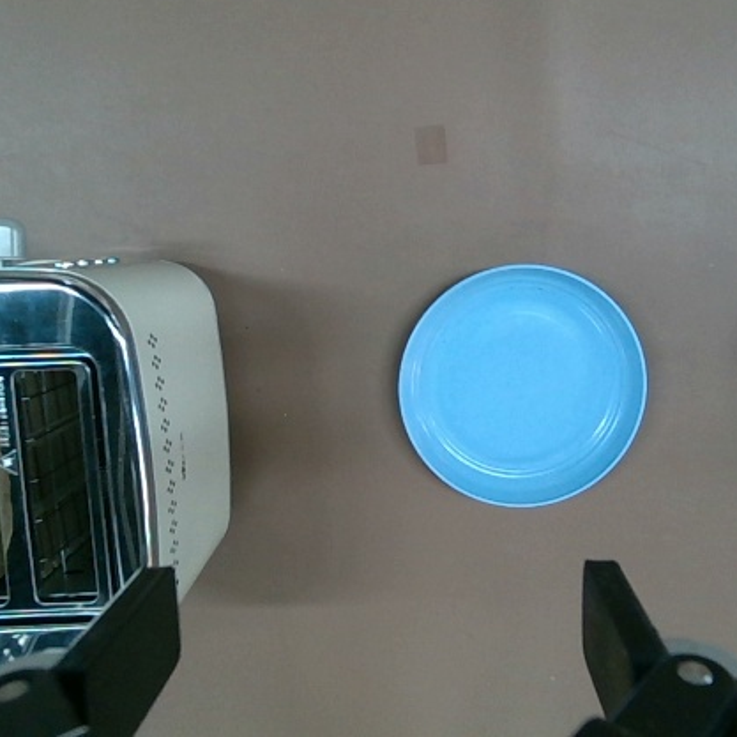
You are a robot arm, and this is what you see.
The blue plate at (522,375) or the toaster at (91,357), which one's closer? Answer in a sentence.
I'd say the toaster.

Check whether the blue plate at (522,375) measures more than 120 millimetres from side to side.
yes

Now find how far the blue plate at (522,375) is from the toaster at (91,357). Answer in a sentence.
The distance is about 322 millimetres.

